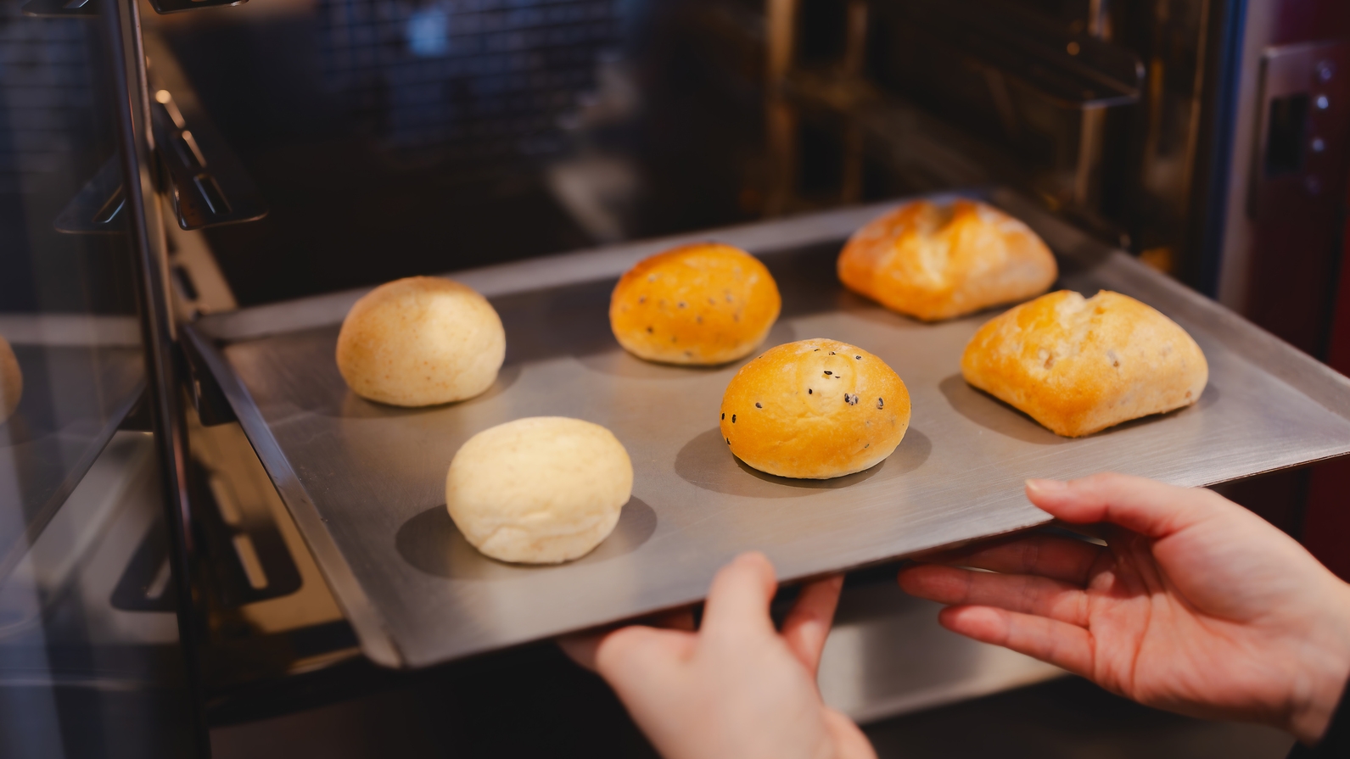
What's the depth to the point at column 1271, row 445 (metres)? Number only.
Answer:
0.770
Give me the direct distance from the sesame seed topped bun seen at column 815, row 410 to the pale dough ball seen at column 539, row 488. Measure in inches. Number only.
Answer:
5.4
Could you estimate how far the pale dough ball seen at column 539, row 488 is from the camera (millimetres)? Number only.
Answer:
700
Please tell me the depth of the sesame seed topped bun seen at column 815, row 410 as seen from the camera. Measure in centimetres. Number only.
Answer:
75.3
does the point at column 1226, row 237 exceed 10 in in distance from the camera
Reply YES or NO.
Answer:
YES
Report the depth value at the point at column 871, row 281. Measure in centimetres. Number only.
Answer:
90.9
